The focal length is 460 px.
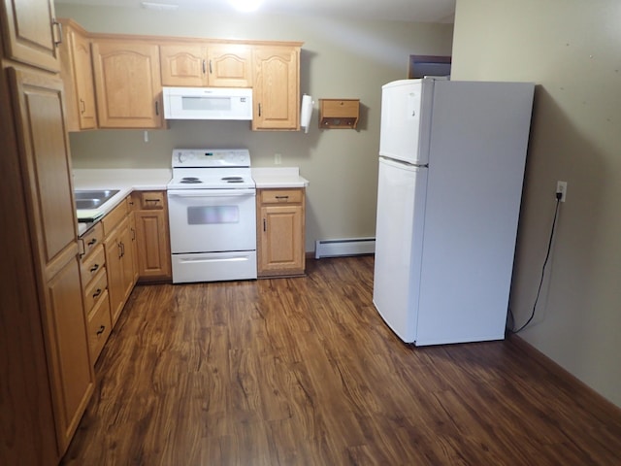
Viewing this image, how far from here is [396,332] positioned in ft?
10.0

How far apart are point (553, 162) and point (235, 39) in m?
2.81

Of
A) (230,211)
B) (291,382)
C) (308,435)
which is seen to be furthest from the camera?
(230,211)

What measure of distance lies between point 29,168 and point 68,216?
0.43 m

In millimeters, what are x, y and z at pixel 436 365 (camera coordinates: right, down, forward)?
(753, 794, 2732)

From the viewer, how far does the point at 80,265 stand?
216 centimetres

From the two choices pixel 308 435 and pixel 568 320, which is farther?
pixel 568 320

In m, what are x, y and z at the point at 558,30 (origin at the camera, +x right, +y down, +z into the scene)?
(1.37, -1.12, 2.51)

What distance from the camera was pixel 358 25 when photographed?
445 cm

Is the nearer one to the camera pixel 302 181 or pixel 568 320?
pixel 568 320

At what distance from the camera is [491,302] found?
294cm

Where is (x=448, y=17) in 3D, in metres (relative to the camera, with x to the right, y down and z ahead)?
(1.32, -2.05, 4.36)

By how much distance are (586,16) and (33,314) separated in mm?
2872

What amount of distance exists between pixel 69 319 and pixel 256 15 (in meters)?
3.29

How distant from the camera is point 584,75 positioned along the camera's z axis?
237 cm

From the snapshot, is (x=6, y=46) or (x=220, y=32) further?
(x=220, y=32)

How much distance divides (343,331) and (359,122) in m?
2.35

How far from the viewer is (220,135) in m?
4.38

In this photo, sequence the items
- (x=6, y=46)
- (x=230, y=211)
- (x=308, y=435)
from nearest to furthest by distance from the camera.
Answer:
(x=6, y=46) < (x=308, y=435) < (x=230, y=211)

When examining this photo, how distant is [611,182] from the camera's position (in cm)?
224

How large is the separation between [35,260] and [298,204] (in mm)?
2621

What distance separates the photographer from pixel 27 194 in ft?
5.23

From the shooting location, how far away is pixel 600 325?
91.8 inches
